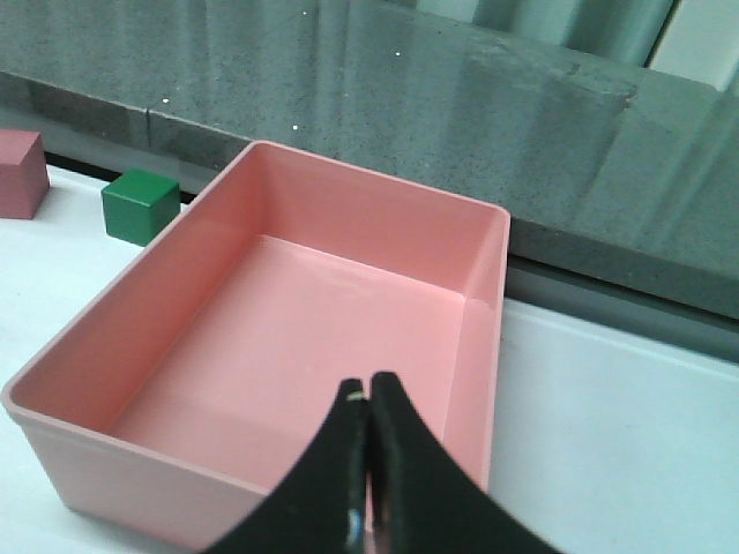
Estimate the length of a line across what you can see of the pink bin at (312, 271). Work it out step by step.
Real span ≈ 24.8 cm
Edges: (62, 331), (496, 366)
Apparent span = √((496 − 62)² + (366 − 331)²) = 435 px
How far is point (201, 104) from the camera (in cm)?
56.8
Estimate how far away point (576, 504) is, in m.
0.403
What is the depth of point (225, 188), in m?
0.464
